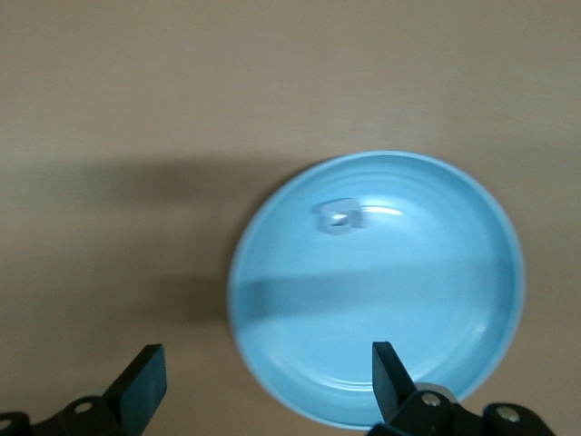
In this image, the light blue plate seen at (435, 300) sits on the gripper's right.
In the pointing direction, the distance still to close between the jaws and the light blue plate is 9.1 centimeters.
